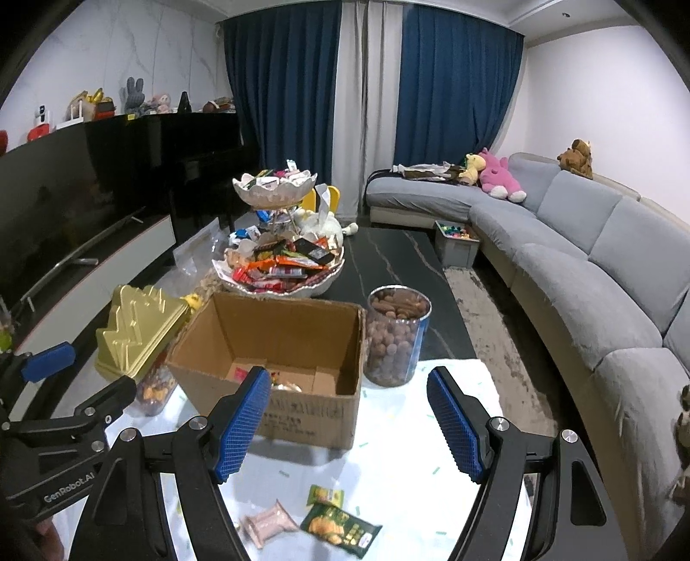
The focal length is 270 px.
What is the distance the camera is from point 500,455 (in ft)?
0.196

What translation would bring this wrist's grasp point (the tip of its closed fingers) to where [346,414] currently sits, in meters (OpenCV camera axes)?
(-0.003, 0.086, 0.128)

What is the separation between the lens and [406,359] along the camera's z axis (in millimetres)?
394

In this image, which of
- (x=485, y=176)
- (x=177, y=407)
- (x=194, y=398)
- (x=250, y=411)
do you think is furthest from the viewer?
(x=485, y=176)

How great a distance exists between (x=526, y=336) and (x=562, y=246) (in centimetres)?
54.1

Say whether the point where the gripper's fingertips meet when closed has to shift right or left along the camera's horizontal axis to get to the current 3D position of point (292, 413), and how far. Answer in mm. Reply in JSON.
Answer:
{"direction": "left", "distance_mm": 63}

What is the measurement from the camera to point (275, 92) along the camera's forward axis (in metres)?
1.899

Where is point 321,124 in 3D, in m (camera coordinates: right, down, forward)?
(-0.249, -1.579, 2.069)

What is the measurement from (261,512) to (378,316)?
315 millimetres

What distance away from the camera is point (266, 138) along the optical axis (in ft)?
7.063

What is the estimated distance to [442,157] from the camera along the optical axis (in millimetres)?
2243

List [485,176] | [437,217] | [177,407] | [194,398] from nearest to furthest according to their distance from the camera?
[194,398]
[177,407]
[437,217]
[485,176]

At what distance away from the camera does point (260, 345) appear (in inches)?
16.48

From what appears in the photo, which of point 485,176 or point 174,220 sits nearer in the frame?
point 174,220

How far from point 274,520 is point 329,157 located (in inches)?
100.82

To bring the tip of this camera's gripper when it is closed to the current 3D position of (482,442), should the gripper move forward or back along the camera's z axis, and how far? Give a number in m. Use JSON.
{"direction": "back", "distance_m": 0.061}

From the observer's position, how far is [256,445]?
0.324 meters

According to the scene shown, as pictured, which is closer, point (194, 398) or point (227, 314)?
point (194, 398)

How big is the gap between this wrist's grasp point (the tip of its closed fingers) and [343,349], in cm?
27.8

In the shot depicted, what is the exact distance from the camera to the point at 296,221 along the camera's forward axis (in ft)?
2.921

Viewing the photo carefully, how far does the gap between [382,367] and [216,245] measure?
19.57 inches

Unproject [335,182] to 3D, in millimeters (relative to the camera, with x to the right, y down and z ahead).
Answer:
(-133, -1102, 2404)

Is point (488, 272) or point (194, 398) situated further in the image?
point (488, 272)

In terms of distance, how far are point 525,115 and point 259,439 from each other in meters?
3.250

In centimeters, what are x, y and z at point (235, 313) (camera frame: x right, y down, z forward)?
(-17.5, 2.5, 38.4)

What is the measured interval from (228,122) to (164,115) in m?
0.908

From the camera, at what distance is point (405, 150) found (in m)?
2.252
